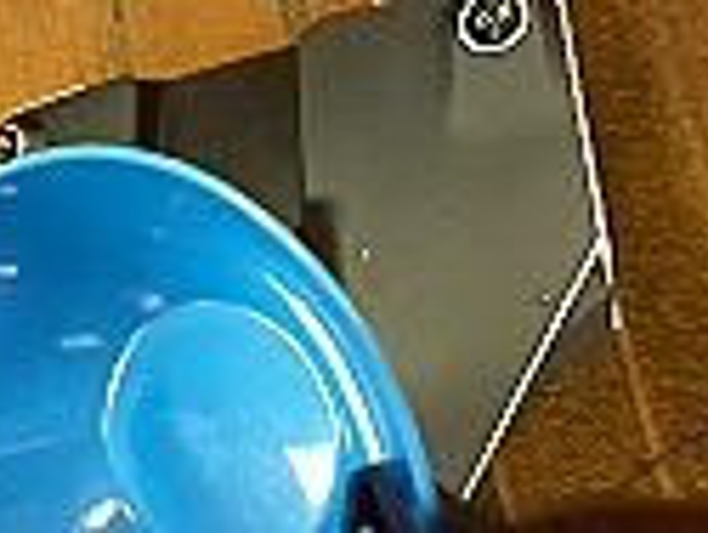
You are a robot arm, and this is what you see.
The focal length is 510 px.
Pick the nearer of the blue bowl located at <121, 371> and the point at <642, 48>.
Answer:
The blue bowl located at <121, 371> is nearer the lens.
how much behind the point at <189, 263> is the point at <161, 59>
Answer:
Just about 67 centimeters.
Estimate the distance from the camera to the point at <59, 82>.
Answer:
That's 89 centimeters.
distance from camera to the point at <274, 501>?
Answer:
Depth: 16 centimeters.
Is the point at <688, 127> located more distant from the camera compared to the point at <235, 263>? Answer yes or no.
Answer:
yes
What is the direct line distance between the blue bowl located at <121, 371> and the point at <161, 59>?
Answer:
They're about 79 centimeters apart.
